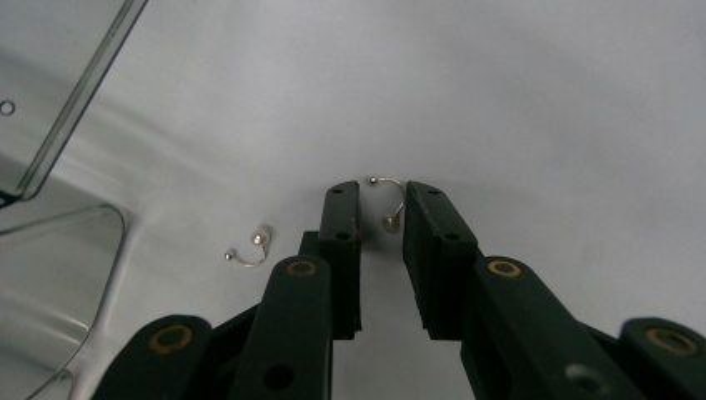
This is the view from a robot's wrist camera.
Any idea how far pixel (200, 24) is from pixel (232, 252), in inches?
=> 2.7 inches
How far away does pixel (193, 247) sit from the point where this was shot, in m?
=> 0.115 meters
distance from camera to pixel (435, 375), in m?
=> 0.119 meters
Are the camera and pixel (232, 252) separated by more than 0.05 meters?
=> yes
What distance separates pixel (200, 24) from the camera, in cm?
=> 10.1 centimeters
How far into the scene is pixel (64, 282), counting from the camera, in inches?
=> 4.6 inches
